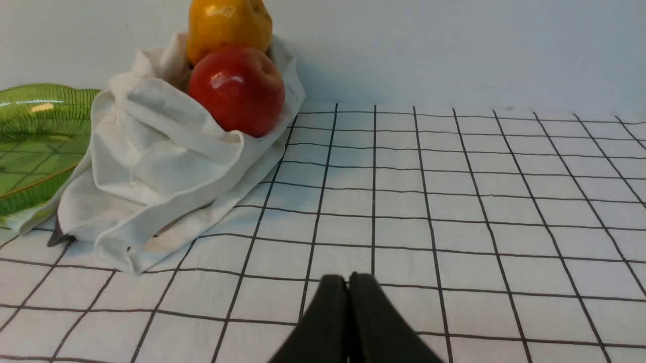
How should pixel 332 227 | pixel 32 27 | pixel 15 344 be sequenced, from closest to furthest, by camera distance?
1. pixel 15 344
2. pixel 332 227
3. pixel 32 27

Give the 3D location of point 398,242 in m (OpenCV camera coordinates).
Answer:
(0.065, 0.047, 0.385)

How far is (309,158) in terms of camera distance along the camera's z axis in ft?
1.58

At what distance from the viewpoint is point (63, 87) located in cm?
52.3

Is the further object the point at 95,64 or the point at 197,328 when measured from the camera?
the point at 95,64

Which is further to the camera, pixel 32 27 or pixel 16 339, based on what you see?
pixel 32 27

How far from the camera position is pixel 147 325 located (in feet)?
1.00

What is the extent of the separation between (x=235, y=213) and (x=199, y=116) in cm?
8.9

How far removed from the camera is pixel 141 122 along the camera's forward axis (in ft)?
1.19

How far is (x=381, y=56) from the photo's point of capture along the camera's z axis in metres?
0.55

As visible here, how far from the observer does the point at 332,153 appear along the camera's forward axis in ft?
1.62

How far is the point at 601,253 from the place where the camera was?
1.260ft

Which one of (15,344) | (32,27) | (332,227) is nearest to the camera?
(15,344)

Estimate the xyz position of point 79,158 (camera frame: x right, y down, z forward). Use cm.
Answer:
(-24.3, -2.8, 45.9)

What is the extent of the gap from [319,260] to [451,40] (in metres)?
0.33

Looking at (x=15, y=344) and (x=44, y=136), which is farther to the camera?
(x=44, y=136)

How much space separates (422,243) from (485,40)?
28.5 cm

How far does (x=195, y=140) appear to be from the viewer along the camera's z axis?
1.199ft

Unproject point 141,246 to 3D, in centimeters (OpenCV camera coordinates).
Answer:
(-14.0, 4.6, 35.3)

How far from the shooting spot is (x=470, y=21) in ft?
1.71

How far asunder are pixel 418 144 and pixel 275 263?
0.24 meters

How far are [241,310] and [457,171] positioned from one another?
10.72 inches

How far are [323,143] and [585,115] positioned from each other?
1.152 feet
